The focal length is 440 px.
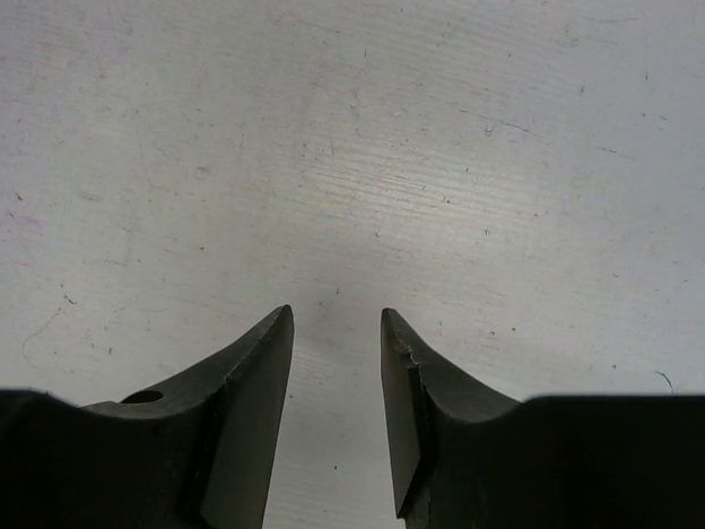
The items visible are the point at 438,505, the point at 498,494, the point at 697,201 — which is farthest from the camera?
the point at 697,201

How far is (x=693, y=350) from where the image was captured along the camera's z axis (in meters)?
0.21

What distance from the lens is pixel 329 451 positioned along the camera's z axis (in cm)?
22.5

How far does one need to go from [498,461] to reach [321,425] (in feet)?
0.63

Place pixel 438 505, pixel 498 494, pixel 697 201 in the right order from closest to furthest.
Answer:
pixel 498 494
pixel 438 505
pixel 697 201

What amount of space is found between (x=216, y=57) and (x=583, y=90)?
0.581 feet

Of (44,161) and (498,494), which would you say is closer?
(498,494)

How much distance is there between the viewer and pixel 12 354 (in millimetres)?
227

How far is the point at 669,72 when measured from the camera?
0.681 ft

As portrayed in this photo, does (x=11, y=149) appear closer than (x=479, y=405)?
No

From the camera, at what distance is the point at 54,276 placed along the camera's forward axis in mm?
224

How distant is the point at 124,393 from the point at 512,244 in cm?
21.1

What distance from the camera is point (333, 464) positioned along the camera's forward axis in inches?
8.87

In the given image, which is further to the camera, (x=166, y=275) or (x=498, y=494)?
(x=166, y=275)

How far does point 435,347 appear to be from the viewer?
0.721ft

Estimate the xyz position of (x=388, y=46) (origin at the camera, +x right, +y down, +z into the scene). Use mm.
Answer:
(17, -104, 212)

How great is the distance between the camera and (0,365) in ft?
0.75

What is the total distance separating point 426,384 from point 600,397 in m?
0.05

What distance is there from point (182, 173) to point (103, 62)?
66mm

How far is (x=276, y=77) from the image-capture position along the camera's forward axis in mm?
214

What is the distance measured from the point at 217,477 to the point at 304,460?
6.74 inches

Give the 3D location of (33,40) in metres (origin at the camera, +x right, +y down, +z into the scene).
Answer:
(-0.157, -0.110, 0.217)

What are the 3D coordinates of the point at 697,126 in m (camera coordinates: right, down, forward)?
(0.164, -0.066, 0.209)
